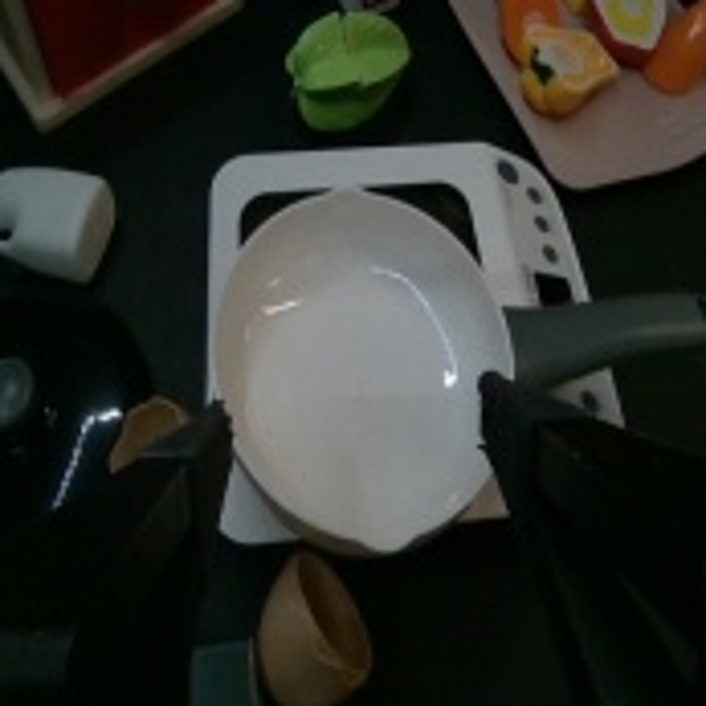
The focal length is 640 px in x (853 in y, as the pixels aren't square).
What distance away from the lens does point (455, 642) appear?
263mm

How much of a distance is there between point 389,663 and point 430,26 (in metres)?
0.30

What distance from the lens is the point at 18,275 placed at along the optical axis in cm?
31.8

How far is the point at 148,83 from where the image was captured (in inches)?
14.84

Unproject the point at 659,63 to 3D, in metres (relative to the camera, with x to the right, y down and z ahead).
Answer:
(0.189, -0.134, 0.389)

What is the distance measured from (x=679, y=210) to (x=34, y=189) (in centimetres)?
34.5

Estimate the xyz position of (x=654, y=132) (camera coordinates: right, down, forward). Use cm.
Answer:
(18.0, -9.9, 37.8)

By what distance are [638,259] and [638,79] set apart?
10.7 cm

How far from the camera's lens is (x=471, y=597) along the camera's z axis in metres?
0.27

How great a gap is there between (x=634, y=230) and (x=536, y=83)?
84 mm

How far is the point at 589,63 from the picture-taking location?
0.37 metres

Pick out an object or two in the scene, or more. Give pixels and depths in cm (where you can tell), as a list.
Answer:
- white cup (42, 218): 30.6 cm
- white pan (353, 365)

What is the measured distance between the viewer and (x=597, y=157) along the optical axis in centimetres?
36.7

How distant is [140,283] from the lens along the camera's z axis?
0.32 metres

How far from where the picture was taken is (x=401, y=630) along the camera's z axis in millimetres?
264
